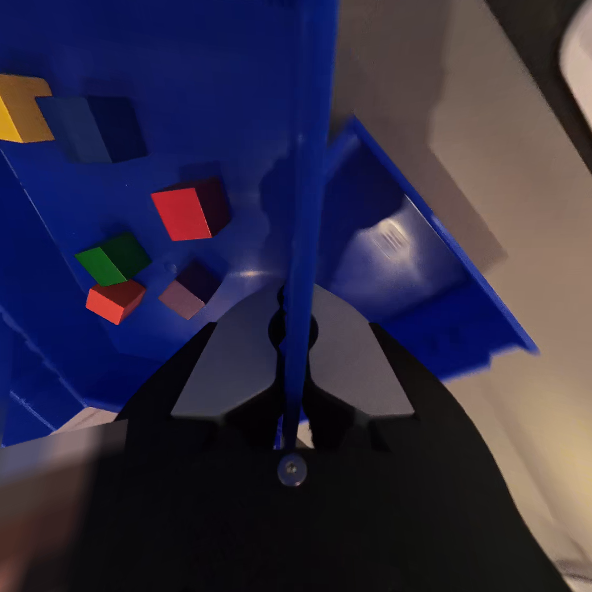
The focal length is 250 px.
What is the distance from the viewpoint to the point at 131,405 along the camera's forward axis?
0.219 ft

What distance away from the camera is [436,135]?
0.217 metres

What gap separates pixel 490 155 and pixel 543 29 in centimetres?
7.6

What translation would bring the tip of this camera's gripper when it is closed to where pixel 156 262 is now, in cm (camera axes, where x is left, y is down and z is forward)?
(9.6, -1.7, 2.8)

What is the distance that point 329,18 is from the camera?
0.038 meters

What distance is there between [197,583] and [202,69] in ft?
0.536

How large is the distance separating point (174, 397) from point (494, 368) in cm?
38.8

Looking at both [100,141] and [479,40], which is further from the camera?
[479,40]

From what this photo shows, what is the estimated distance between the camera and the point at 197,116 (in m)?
0.121

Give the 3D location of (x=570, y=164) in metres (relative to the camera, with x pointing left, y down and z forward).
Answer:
(-0.222, -0.107, 0.201)

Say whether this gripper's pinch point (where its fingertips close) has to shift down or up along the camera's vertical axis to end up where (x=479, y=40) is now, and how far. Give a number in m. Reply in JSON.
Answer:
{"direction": "up", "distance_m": 0.181}

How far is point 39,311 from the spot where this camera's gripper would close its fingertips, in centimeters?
18.6

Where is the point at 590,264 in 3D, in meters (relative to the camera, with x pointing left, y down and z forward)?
(-0.275, -0.029, 0.232)

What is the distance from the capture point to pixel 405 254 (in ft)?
0.914

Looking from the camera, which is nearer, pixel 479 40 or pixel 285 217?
pixel 285 217

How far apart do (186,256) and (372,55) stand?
8.69 inches

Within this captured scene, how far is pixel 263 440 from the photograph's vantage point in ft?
0.443

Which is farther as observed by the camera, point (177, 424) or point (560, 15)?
point (560, 15)

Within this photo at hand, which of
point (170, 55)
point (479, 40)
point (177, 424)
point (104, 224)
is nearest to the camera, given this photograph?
point (177, 424)

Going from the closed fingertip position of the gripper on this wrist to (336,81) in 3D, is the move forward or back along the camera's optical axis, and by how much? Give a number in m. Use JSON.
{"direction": "forward", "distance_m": 0.073}

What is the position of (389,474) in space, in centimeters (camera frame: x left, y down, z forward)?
(-1.8, 3.5, 4.9)

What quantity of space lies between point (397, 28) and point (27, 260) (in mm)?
316

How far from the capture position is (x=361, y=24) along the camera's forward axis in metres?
0.196

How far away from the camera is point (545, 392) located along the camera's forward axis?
315 mm

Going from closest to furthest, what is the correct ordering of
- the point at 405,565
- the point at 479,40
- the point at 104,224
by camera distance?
the point at 405,565
the point at 104,224
the point at 479,40

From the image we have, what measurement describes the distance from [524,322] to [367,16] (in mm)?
328

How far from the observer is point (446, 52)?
0.190 metres
